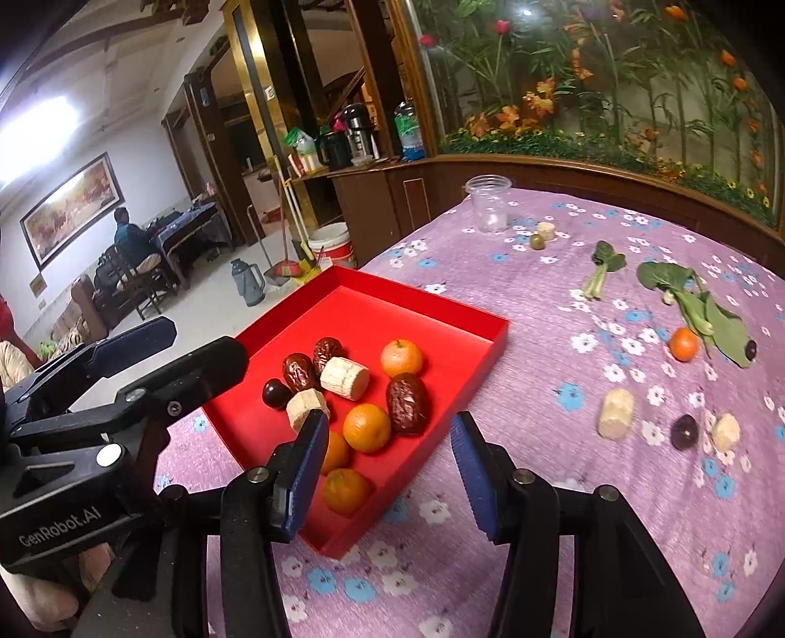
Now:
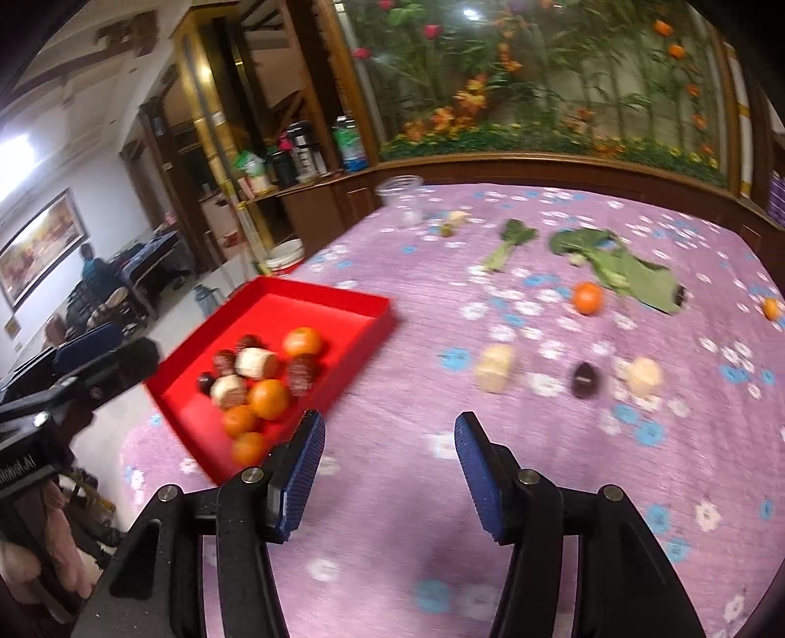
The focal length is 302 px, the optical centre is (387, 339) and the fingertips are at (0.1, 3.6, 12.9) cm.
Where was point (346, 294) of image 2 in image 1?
[450, 305]
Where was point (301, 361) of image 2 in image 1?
[406, 384]
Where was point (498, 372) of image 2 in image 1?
[622, 420]
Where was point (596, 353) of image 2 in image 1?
[691, 404]
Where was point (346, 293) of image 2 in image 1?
[450, 304]
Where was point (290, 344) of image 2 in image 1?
[388, 359]
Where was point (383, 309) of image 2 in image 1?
[500, 331]
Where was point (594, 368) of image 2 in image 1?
[695, 422]
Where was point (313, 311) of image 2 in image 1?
[403, 317]
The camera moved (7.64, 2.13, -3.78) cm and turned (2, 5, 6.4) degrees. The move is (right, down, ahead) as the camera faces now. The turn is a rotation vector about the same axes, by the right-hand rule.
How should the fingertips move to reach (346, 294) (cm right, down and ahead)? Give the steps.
Match in image 1: (450, 305)
Lens distortion: small
With the camera's turn undone = (450, 305) rotated by (-2, -5, -6.4) degrees = (419, 311)
Shift in x = 419 - 346 = 73 px
Pixels from centre = 419 - 387 = 32 px
Depth = (focal length * move right - pixels from centre * move ahead) / shift = (302 * 7.64 - 32 * (-3.78)) / 73 = (2307.28 - (-120.96)) / 73 = 2428.24 / 73 = 33.3 cm
Right of the camera = (x - centre x) * depth / focal length = (346 - 387) * 33.3 / 302 = -4.5 cm
Down from the camera = (y - centre y) * depth / focal length = (294 - 339) * 33.3 / 302 = -5.0 cm
From the fingertips = (right, down, depth) - fingertips = (-4.5, -5.0, 33.3) - (0.1, 3.6, 12.9) = (-4.6, -8.6, 20.4) cm
Between the fingers? no
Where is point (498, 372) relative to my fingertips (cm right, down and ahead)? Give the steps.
Match in image 1: (622, 420)
Lens distortion: too large to triangulate
Estimated depth ~ 21.0 cm
Right of the camera ~ 8.2 cm
Down from the camera ~ 2.5 cm
From the fingertips = (right, down, depth) - fingertips = (8.2, 2.5, 21.0) - (0.1, 3.6, 12.9) = (8.1, -1.1, 8.1) cm
Between the fingers? no
